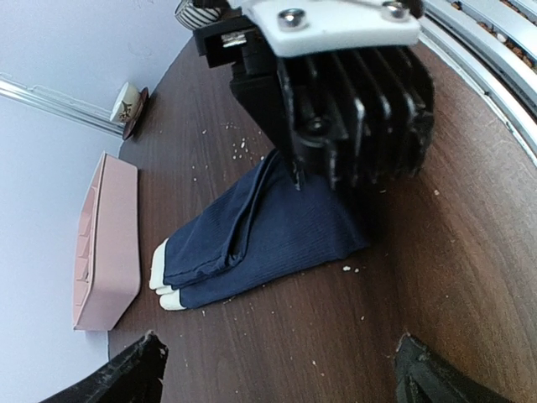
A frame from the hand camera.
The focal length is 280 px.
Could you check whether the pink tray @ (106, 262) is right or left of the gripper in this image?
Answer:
left
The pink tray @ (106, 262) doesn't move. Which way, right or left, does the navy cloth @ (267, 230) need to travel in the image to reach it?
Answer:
left
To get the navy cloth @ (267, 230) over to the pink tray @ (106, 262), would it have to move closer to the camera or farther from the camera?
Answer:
farther
